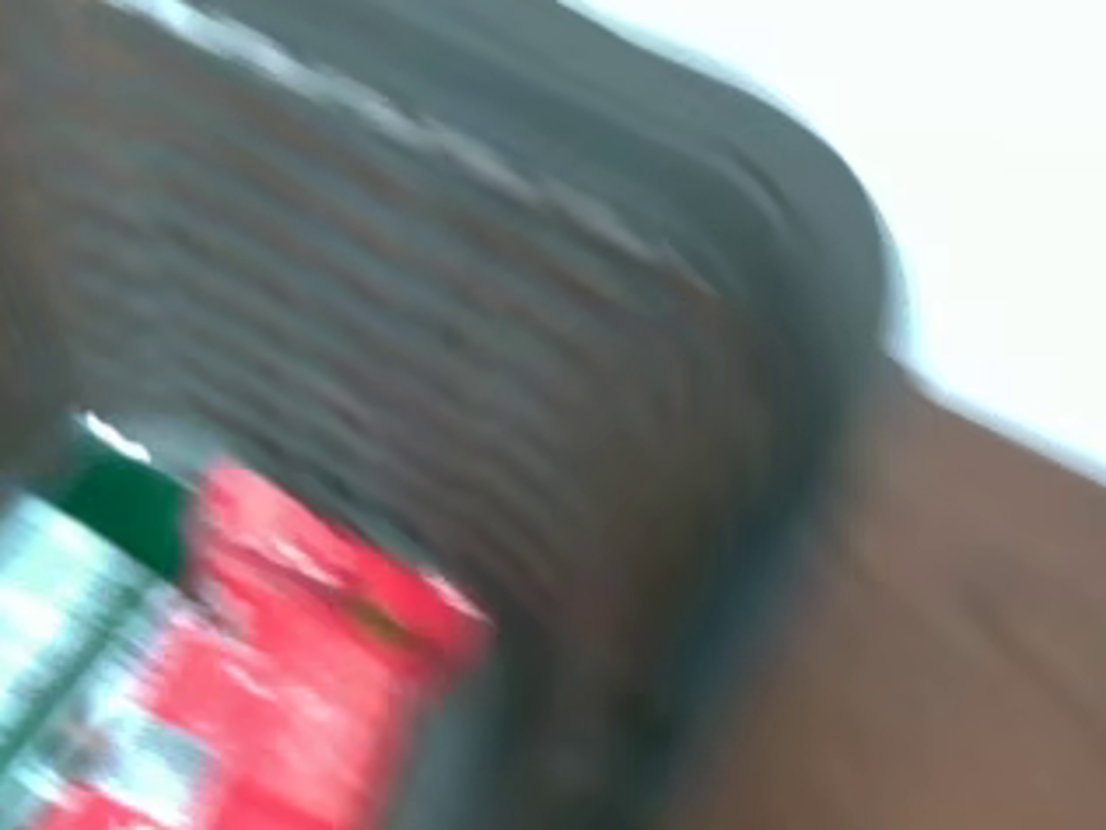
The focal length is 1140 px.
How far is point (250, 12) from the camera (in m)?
0.31
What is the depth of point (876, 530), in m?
0.54
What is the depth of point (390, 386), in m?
0.40
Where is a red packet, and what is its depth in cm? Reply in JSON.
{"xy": [215, 824], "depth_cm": 40.7}
